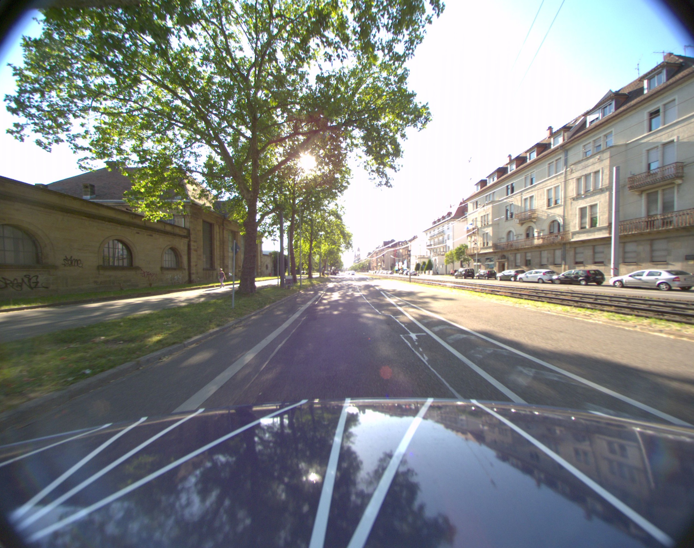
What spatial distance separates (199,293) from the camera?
17.0 meters

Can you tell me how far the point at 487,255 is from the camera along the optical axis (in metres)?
43.3

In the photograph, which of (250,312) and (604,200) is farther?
(604,200)

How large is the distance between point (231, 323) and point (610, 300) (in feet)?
57.5

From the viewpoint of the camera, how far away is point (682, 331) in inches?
223

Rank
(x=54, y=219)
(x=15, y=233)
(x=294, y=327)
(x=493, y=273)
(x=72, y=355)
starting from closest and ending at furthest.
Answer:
1. (x=72, y=355)
2. (x=294, y=327)
3. (x=15, y=233)
4. (x=54, y=219)
5. (x=493, y=273)

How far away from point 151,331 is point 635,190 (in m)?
34.5

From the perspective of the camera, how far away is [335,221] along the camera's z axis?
145 feet

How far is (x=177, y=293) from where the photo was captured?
16.7 m

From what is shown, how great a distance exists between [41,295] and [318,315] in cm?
1399

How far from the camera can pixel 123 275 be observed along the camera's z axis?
16.5 metres

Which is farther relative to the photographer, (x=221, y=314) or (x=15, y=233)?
(x=15, y=233)

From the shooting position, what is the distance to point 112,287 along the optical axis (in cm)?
1560

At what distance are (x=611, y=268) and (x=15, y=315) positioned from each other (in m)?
35.1

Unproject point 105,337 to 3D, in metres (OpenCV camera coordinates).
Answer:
(-6.01, 1.51, 6.02)

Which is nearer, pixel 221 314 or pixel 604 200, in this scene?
pixel 221 314

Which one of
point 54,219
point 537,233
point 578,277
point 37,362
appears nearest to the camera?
point 37,362

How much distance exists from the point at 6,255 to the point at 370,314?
16.5m

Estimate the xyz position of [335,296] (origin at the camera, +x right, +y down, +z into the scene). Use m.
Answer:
(-0.89, 1.36, 16.55)

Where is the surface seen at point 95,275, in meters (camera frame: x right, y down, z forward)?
(-15.12, -0.09, 14.58)

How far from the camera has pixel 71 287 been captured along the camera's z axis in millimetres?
13297

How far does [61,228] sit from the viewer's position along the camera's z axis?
42.2ft

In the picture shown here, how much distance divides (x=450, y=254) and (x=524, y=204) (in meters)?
29.0
